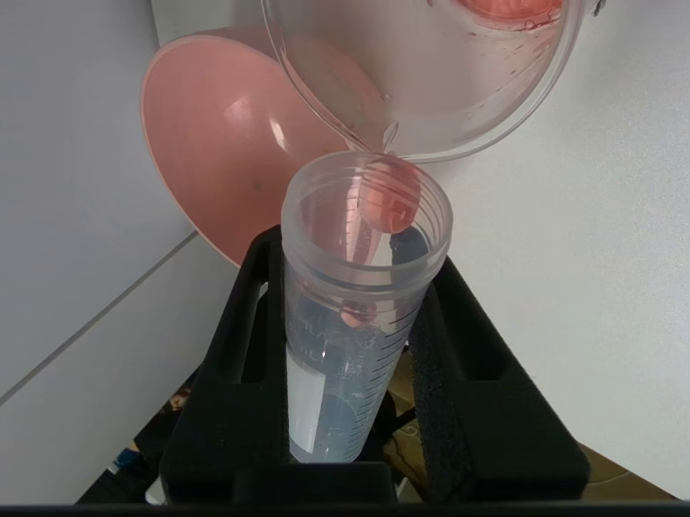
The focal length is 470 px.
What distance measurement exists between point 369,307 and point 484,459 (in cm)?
3.8

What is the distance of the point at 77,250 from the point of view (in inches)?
12.89

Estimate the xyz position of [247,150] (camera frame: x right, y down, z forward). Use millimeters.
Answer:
(-63, -70, 293)

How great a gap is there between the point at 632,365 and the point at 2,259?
1.278 feet

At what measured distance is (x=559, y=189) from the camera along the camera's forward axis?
0.238m

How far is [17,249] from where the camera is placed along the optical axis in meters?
0.281

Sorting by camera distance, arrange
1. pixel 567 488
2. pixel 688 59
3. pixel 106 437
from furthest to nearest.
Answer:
1. pixel 106 437
2. pixel 688 59
3. pixel 567 488

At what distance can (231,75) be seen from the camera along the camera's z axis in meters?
0.241

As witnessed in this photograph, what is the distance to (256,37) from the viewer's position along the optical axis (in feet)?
0.605

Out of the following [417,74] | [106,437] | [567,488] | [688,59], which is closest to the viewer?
[567,488]

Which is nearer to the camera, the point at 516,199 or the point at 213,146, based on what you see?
the point at 516,199

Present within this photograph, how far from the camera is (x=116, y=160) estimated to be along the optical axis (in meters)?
0.321

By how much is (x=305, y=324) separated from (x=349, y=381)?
21mm

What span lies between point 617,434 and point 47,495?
562 mm

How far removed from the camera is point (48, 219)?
0.959 feet

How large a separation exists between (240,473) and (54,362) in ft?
1.252

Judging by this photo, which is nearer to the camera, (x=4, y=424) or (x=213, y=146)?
(x=213, y=146)

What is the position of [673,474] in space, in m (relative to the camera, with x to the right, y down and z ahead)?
(0.217, 0.144, 0.328)

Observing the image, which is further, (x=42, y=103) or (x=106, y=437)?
(x=106, y=437)

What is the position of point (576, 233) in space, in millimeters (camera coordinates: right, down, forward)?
(118, -13, 248)

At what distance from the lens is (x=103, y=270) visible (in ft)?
1.192

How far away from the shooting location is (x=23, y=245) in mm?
283

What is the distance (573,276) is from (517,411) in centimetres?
21.7
